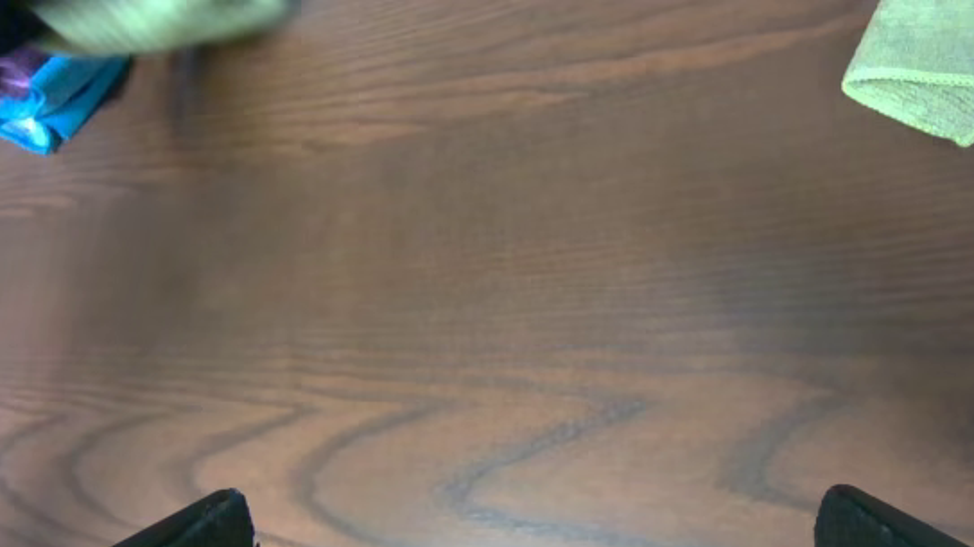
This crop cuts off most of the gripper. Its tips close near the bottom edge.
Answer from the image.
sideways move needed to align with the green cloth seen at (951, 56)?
Roughly 0.193 m right for the green cloth seen at (951, 56).
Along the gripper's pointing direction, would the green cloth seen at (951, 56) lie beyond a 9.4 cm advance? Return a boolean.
true
